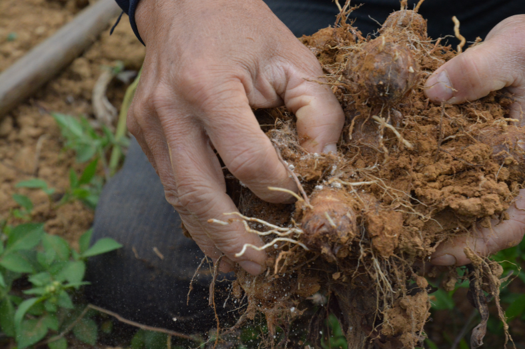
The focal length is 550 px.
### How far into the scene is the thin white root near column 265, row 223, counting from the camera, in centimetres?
Looks like 28.7 centimetres.

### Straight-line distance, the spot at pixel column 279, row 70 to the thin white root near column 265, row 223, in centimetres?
~8.6 centimetres

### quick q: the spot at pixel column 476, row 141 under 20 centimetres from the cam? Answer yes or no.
no

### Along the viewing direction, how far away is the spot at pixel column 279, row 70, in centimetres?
I'd say 31.2 centimetres.

